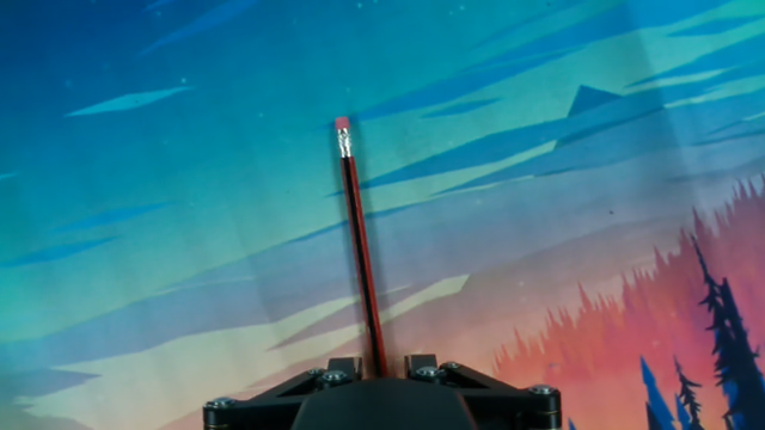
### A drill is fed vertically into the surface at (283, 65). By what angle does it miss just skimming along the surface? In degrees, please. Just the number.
90

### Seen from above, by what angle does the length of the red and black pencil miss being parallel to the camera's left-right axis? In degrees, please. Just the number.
81

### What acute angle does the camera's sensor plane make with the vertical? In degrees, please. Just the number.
86

